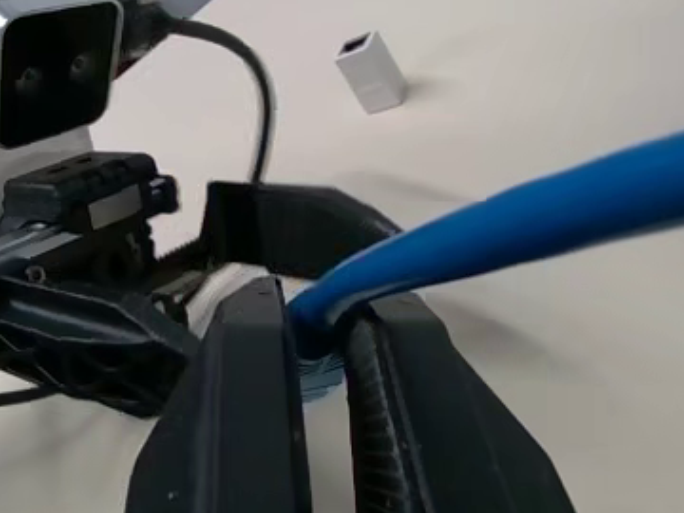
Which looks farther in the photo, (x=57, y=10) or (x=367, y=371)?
(x=57, y=10)

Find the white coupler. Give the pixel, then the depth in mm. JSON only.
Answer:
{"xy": [371, 73], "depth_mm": 347}

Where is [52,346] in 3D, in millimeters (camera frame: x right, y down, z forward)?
(-69, 22, 173)

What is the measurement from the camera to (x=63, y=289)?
0.589 ft

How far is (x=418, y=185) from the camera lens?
308 millimetres

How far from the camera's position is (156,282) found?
226 mm

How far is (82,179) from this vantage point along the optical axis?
0.657ft

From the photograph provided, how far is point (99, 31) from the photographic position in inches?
7.73

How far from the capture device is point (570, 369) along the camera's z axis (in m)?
0.215

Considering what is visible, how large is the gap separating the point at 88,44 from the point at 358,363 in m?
0.149

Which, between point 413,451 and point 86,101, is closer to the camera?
point 413,451

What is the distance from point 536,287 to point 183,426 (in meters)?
0.186

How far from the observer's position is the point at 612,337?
21.6 cm

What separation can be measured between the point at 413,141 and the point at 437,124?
0.041 ft

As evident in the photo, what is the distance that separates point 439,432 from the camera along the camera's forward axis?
0.069m

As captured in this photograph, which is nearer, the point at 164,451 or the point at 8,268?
the point at 164,451

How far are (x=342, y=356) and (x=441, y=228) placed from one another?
0.088 feet

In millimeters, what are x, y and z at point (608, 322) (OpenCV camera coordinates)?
(73, 18, 220)
